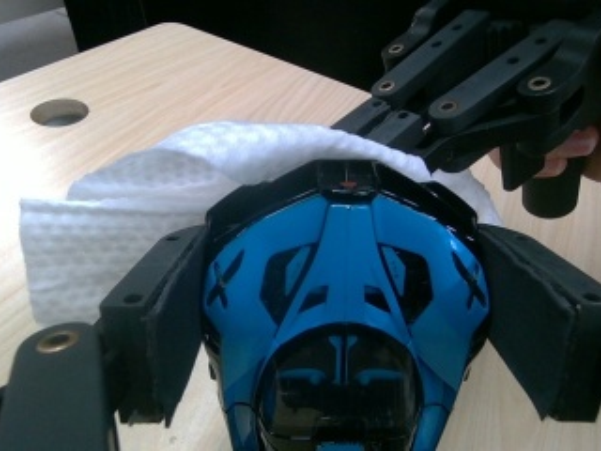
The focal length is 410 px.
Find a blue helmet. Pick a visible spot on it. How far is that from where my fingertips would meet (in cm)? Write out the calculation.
Where the fingertips would meet: at (339, 248), depth ≈ 11.2 cm
Blue helmet: at (344, 290), depth ≈ 7.8 cm
Forward = object depth − fingertip depth = 7.8 − 11.2 = -3.4 cm
Right of the fingertips ≈ -0.2 cm
Down from the fingertips ≈ 0.6 cm
Total distance = √(forward² + right² + down²) = √((-3.4)² + (-0.2)² + 0.6²) = 3.5 cm
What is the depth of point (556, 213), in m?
0.19
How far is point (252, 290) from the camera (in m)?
0.08
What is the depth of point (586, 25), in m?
0.10
